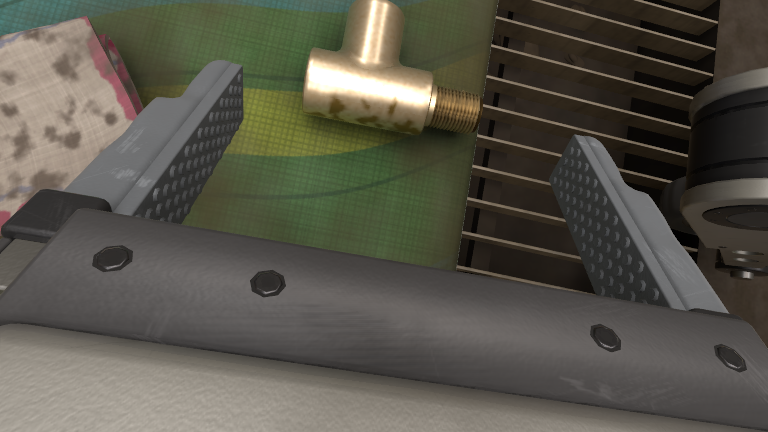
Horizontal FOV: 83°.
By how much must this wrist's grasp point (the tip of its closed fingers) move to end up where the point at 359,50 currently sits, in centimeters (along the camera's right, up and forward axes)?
(-2.0, 4.8, 5.7)

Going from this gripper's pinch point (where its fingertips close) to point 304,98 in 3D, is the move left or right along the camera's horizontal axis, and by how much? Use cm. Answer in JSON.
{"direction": "left", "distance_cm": 4.5}

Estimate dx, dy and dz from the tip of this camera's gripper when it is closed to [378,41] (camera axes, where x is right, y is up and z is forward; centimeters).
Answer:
(-1.1, 5.3, 5.8)

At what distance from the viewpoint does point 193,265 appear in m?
0.060

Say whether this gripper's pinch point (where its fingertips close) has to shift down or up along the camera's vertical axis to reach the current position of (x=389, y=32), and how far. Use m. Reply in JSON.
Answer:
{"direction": "up", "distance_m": 0.058}

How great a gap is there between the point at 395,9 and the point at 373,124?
0.057m

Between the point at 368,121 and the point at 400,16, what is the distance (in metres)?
0.056

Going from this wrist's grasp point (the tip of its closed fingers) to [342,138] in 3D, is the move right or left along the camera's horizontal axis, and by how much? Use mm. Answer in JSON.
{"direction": "left", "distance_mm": 30}

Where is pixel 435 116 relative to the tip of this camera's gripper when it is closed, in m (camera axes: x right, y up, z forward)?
(0.017, 0.018, 0.065)

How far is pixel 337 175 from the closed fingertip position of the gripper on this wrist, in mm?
85

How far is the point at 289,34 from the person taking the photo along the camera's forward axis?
23.4cm

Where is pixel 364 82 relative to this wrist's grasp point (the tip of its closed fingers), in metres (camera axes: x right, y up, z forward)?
(-0.017, 0.031, 0.053)

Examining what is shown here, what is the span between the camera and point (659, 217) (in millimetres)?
118

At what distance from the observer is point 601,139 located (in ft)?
2.412

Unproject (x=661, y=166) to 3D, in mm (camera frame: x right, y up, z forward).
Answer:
(538, 96, 843)

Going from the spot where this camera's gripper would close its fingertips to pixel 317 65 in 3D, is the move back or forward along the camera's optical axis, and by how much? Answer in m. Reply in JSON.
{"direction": "forward", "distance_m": 0.051}

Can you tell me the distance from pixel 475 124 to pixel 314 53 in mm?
85

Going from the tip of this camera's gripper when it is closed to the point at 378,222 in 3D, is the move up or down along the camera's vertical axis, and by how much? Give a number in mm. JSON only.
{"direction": "down", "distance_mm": 34}

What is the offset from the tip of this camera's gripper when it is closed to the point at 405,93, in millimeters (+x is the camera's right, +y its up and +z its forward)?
(2, 27, 55)

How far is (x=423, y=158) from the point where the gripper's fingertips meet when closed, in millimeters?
86
